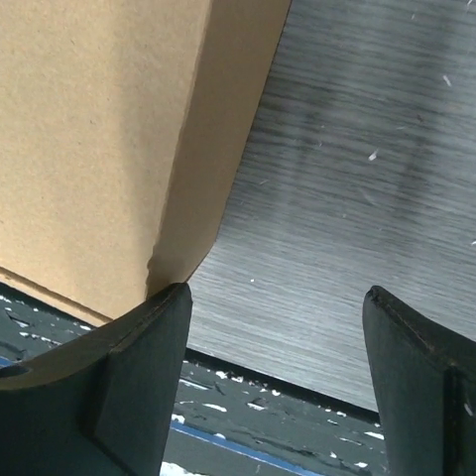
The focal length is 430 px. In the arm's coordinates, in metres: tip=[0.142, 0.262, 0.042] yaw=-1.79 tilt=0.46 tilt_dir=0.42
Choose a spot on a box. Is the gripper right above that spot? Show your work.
Box: at (60, 111)
Spot straight below the gripper: (298, 248)
Offset right in the picture ≈ -0.046 m
Offset up in the picture ≈ 0.065 m
Picture right, in the arm's axes = (cos(yaw), sin(yaw)) = (cos(-1.79), sin(-1.79)) = (-0.217, -0.976)
Picture up, in the arm's axes = (-sin(yaw), cos(yaw)) = (0.976, -0.217)
Move = offset right × picture right + offset up × picture up = -0.046 × (-0.217, -0.976) + 0.065 × (0.976, -0.217) = (0.073, 0.031) m
Goal = tip + move = (0.142, 0.262) + (0.073, 0.031) = (0.215, 0.293) m
Distance to move = √(0.073² + 0.031²) = 0.079 m
Lined up (within 0.02 m)? 0.079 ≥ 0.02, so no
